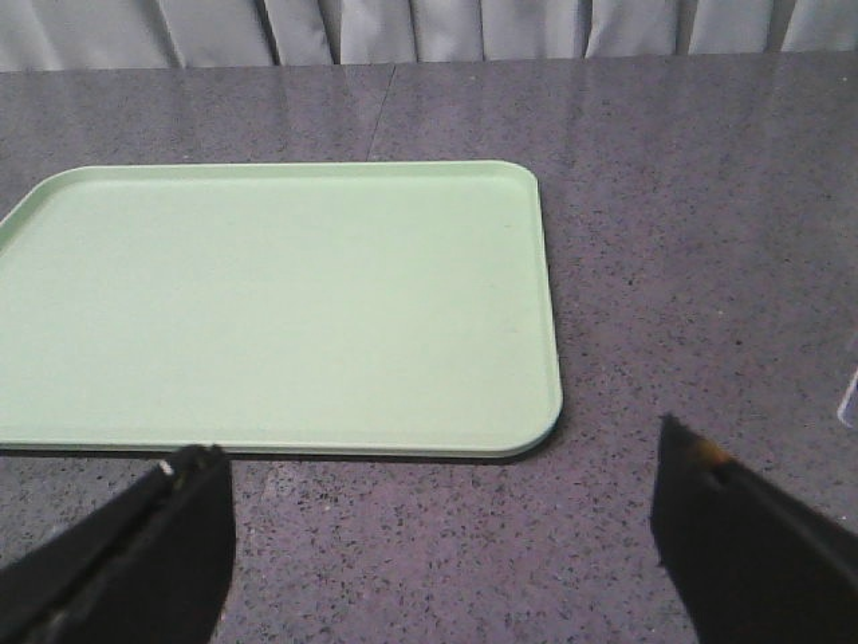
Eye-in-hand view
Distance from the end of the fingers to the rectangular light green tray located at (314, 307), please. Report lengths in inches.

11.1 inches

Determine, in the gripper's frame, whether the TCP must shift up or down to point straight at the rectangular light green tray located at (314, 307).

down

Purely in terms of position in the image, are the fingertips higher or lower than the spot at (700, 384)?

lower

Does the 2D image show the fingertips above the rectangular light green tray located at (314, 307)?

no

